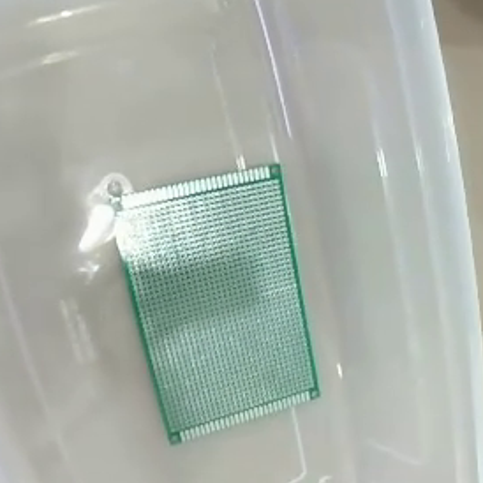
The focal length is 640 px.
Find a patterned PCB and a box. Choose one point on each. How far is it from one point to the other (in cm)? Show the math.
Patterned PCB: pixel (215, 302), depth ≈ 29.5 cm
Box: pixel (452, 323), depth ≈ 24.7 cm
Difference across the image ≈ 10.2 cm
Depth difference = 29.5 - 24.7 = 4.8 cm
Distance = √(difference across the image² + depth difference²) = √(10.2² + 4.8²) = 11.3 cm
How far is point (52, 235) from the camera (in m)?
0.257
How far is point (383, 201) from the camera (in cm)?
26.5
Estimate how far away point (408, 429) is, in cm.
30.9
